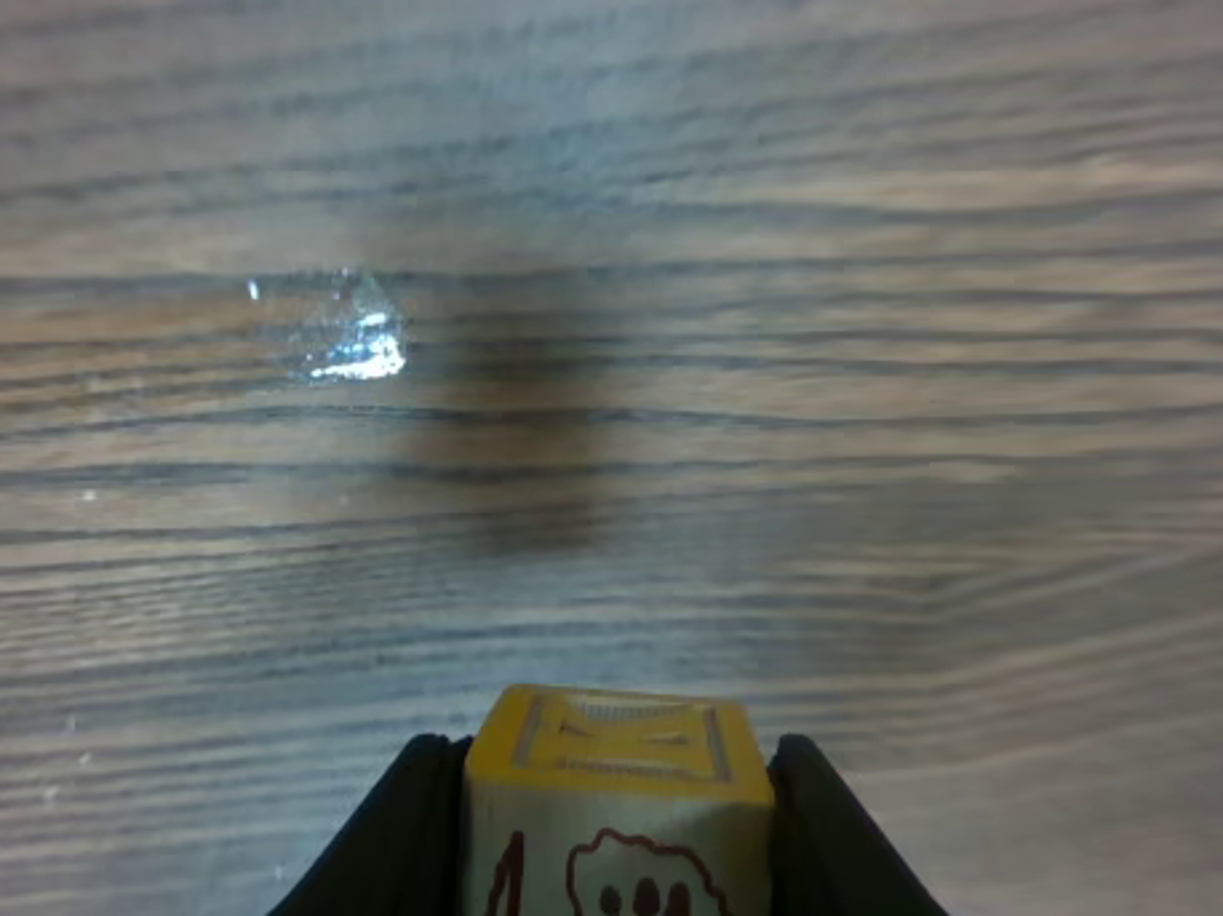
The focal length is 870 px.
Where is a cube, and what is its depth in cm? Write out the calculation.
Position in the image: (620, 802)
Edge pixels: (466, 822), (768, 833)
Size in pixels = sqrt((768 - 466)^2 + (833 - 822)^2) = 302 px
Real size: about 2.7 cm
Depth = focal length * real size / size in pixels = 870 * 2.7 / 302 = 7.8 cm
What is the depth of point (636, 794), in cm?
7.7
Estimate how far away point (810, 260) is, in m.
0.15
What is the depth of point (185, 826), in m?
0.16
